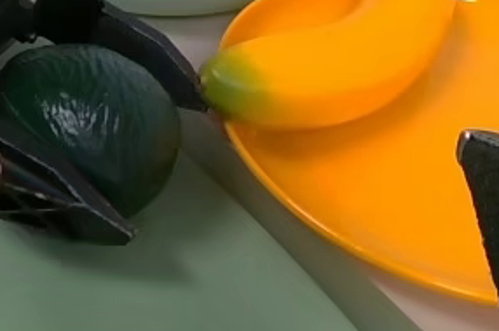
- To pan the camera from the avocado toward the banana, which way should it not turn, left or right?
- left
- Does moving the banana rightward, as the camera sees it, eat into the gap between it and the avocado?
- no
